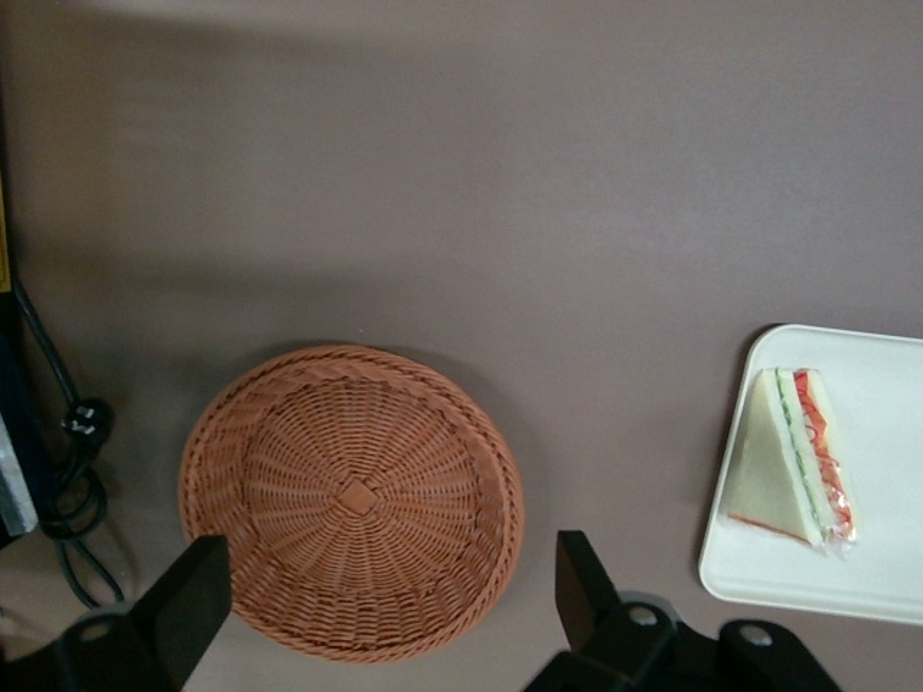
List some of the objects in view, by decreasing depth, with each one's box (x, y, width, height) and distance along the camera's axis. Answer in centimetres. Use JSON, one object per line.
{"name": "round brown wicker basket", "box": [180, 346, 344, 316], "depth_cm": 51.4}
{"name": "white rectangular tray", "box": [699, 324, 224, 300], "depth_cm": 48.0}
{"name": "wrapped triangular sandwich", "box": [724, 368, 133, 178], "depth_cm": 43.5}

